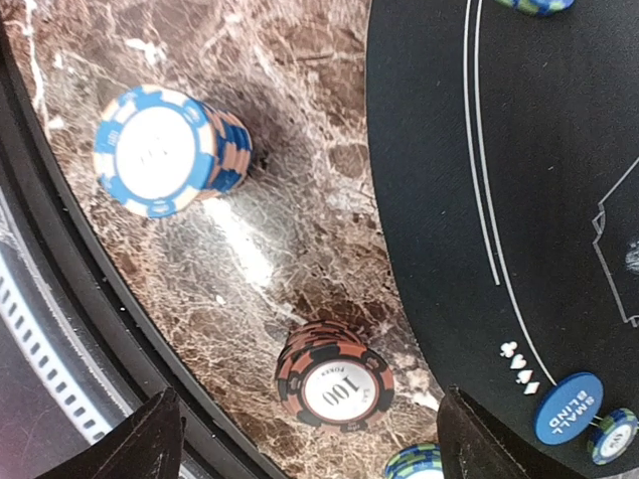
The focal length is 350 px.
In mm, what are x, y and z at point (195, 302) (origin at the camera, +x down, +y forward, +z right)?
(31, 160, -60)

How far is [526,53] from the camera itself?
0.417 ft

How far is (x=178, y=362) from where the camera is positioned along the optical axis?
16.6 centimetres

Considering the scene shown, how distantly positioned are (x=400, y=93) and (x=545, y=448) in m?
0.22

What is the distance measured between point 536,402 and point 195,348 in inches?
7.37

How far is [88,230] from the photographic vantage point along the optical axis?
0.16 m

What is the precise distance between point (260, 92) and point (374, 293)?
0.10 metres

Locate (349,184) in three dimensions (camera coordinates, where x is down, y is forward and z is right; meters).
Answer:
(-0.023, 0.146, 0.013)

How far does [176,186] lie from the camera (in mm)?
94

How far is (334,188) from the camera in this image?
146 mm

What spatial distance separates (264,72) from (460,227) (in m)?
0.11

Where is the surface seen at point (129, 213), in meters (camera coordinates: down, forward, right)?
(-0.013, 0.156, -0.096)

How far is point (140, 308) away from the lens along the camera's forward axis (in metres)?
0.16

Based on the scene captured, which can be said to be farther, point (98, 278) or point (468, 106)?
point (98, 278)

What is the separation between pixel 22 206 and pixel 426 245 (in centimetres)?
23.6

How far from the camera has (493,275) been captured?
0.14m

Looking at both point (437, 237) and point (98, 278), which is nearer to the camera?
point (437, 237)

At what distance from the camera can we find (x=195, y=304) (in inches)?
6.29

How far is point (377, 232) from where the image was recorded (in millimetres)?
147

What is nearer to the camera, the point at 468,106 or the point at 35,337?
the point at 468,106

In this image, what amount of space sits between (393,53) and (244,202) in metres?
0.09
